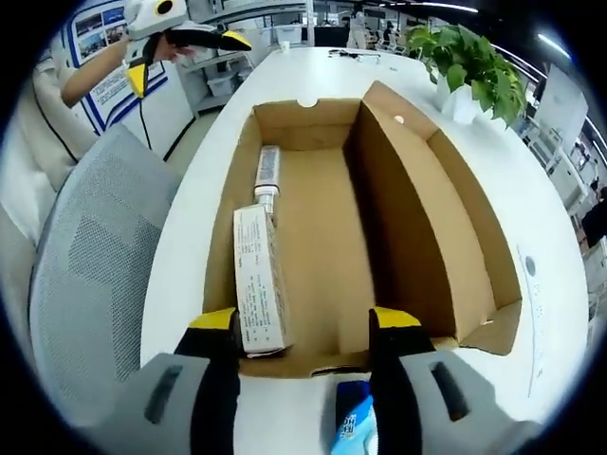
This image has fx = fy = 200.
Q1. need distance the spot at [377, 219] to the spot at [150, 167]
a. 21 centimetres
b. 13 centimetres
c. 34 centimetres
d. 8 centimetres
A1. c. 34 centimetres

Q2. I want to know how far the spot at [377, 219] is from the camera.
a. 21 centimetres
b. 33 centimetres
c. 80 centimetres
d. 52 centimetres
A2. a. 21 centimetres

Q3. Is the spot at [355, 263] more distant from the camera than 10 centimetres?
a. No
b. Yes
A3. b. Yes

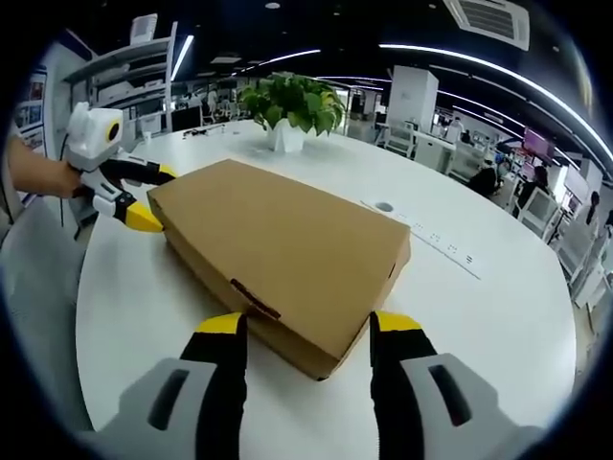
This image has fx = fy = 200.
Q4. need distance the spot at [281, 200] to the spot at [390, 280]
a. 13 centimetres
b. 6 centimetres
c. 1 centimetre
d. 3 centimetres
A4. a. 13 centimetres

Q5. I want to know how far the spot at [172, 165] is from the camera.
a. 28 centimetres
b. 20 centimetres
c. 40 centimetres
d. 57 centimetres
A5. d. 57 centimetres

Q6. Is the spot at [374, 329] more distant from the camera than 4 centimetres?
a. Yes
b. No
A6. a. Yes

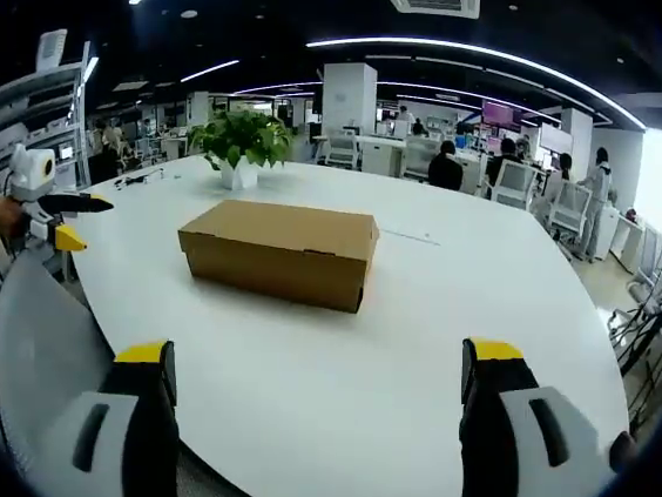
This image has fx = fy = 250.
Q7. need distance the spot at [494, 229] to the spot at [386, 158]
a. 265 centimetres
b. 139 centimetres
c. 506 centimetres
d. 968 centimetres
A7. a. 265 centimetres

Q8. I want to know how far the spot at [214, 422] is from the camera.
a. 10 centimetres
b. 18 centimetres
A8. b. 18 centimetres

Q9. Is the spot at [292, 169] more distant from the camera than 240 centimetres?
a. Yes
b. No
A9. b. No

